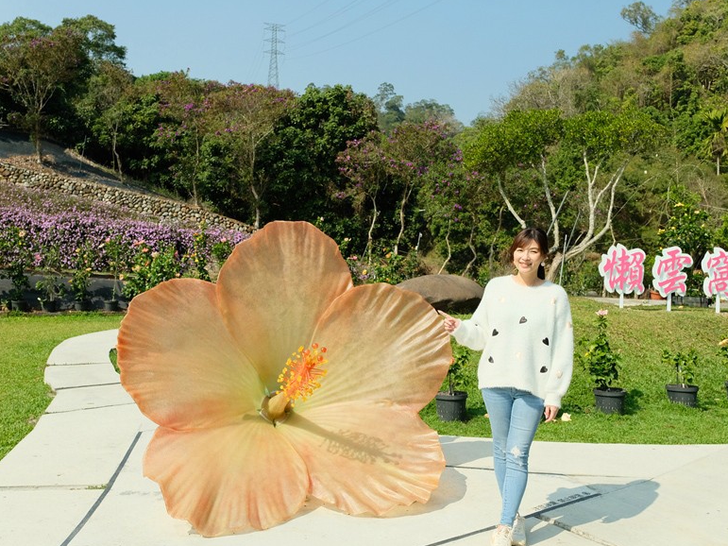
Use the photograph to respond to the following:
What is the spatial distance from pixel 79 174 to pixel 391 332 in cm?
2286

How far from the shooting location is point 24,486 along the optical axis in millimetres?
3448

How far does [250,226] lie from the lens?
23531 millimetres

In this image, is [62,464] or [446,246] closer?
[62,464]

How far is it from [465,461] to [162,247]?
977 centimetres

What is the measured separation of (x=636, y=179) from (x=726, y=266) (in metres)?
12.4

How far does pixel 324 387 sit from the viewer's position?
3156 millimetres

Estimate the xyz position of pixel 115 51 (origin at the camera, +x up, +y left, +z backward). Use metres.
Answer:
(9.97, 11.18, -33.66)

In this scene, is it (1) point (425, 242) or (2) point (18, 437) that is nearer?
(2) point (18, 437)

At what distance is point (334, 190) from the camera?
79.9 ft

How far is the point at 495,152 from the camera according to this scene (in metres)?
17.0

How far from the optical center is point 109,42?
110ft

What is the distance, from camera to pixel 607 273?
1118 centimetres

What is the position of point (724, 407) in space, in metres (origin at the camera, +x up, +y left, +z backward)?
(-1.16, -3.11, -6.40)

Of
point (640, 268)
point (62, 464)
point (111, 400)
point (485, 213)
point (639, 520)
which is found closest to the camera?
point (639, 520)

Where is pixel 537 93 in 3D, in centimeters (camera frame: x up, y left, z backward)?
(815, -787, -3353)

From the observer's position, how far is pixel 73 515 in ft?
10.2

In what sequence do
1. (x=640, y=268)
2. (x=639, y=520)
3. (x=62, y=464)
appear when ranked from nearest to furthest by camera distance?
(x=639, y=520) < (x=62, y=464) < (x=640, y=268)

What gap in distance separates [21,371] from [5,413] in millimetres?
1569

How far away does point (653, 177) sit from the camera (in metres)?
22.8

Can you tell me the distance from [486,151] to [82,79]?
1478cm

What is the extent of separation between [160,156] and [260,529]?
23497 millimetres

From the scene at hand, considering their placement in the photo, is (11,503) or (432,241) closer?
(11,503)
